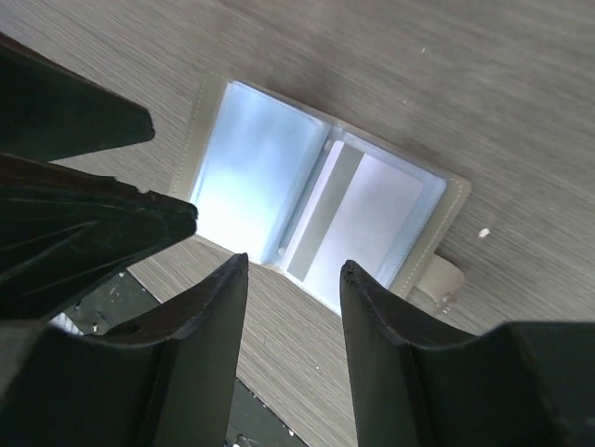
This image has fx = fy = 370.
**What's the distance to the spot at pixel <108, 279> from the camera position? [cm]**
12.6 centimeters from the camera.

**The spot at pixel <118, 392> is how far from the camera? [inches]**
2.0 inches, roughly.

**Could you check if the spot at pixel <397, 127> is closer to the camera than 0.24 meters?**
yes

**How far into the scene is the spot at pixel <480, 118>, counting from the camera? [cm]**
Its depth is about 17.3 centimeters.

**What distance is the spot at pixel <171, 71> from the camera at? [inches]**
Approximately 10.1 inches.

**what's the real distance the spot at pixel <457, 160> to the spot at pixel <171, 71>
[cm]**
20.2 centimeters

